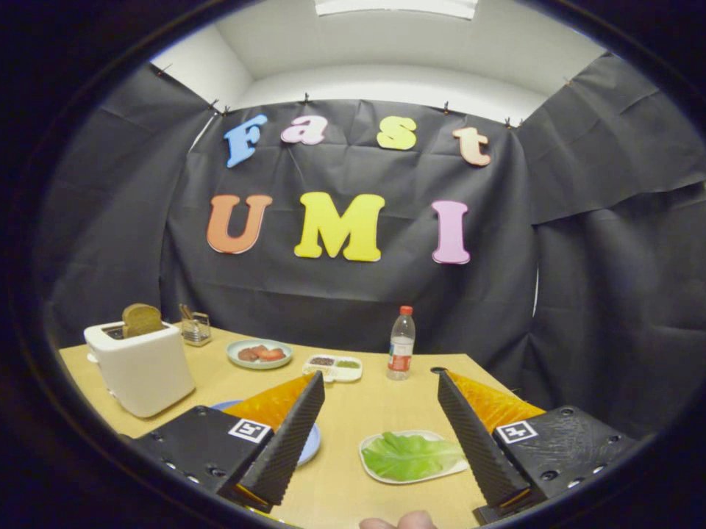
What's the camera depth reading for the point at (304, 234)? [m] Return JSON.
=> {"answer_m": 0.964}
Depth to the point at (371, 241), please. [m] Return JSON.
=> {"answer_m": 0.950}
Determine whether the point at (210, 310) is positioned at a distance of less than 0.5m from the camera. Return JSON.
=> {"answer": false}
